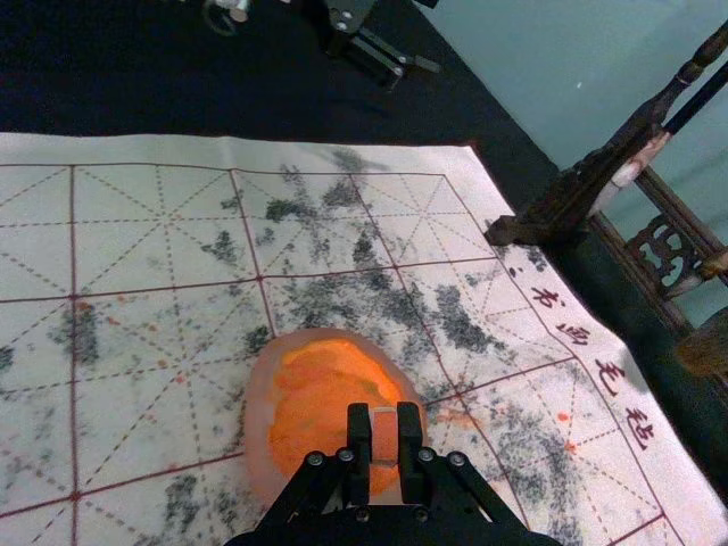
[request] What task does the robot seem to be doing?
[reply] Picking up or placing a small block
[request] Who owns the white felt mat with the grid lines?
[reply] Can't tell from the photo
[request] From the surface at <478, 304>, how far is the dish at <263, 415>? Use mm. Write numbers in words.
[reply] One hundred seventy-seven millimetres.
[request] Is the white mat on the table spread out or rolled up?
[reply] Spread out
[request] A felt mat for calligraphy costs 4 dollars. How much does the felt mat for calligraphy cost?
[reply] The felt mat costs 4 dollars.
